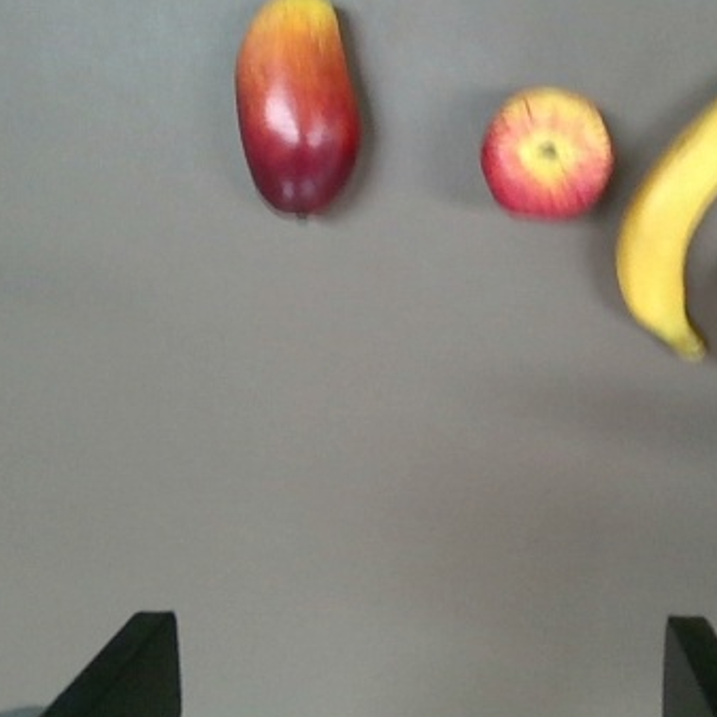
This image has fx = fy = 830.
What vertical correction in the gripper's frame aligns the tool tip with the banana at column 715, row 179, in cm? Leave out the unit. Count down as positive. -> -12.9
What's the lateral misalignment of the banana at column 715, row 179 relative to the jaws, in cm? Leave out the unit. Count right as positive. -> +14.4
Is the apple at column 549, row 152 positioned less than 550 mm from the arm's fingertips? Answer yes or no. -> yes
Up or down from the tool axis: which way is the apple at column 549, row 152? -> up
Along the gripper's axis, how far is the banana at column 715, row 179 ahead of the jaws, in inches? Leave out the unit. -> 11.9
